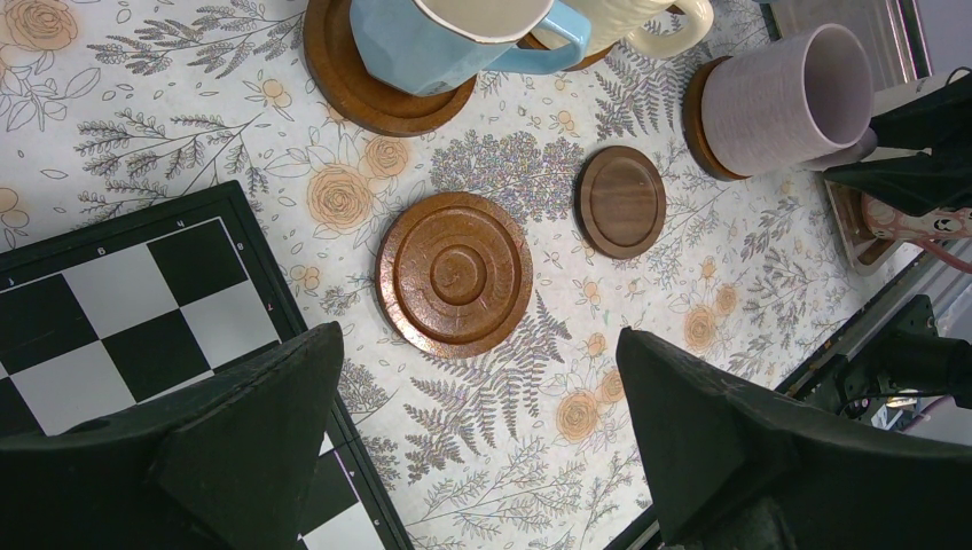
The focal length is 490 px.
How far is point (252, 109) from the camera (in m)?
0.278
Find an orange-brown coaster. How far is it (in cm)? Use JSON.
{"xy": [454, 254], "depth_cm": 32.8}
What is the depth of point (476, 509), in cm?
34.7
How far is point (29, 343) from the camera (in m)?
0.222
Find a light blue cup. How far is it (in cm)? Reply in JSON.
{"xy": [430, 40], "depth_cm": 21.7}
